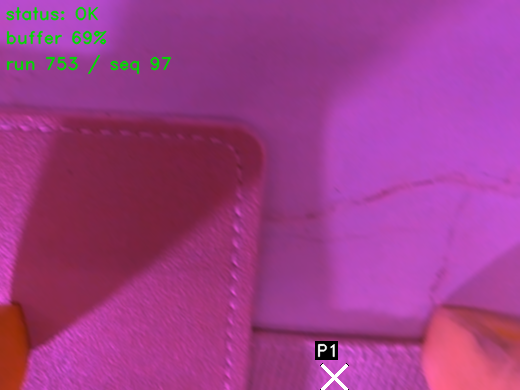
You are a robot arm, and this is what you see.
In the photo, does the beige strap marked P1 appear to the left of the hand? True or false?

false

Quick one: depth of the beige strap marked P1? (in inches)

4

